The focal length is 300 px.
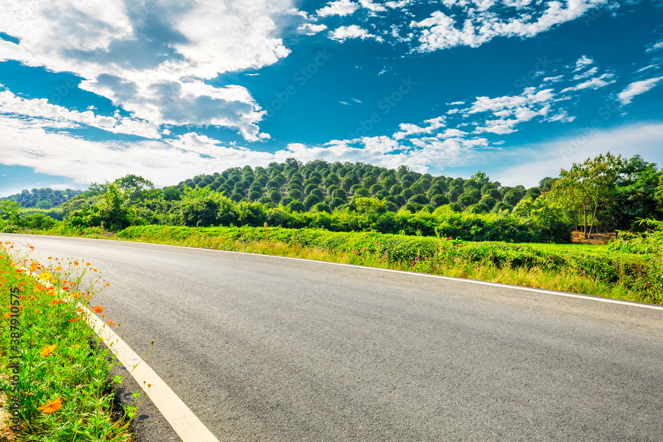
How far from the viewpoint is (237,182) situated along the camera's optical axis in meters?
58.5

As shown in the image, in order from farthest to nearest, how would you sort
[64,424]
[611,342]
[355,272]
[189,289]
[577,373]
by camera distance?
[355,272], [189,289], [611,342], [577,373], [64,424]

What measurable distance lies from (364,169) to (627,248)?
2404 inches

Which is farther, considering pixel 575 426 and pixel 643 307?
pixel 643 307

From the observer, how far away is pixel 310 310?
433 cm

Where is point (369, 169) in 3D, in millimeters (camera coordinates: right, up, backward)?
(8131, 10889, -64875)

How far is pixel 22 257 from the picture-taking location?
8.12 m

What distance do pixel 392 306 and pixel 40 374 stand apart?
377cm

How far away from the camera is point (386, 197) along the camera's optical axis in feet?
142

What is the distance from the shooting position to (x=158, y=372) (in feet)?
9.14

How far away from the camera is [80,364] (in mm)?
2605

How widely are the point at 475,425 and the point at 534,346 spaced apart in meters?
1.59

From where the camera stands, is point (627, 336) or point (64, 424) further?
point (627, 336)

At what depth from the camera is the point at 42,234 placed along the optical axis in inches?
854

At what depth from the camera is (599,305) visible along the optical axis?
14.3 feet

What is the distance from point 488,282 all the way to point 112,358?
223 inches

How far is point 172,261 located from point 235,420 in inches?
300

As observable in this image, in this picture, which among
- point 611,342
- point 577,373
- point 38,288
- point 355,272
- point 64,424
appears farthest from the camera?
point 355,272

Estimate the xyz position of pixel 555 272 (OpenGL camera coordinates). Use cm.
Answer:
(427, -97, -581)

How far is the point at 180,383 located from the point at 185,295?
9.18ft

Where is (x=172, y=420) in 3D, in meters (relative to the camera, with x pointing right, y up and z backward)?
(-1.13, -1.41, -2.15)

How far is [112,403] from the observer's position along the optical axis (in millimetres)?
2287

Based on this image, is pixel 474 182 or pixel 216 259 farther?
pixel 474 182
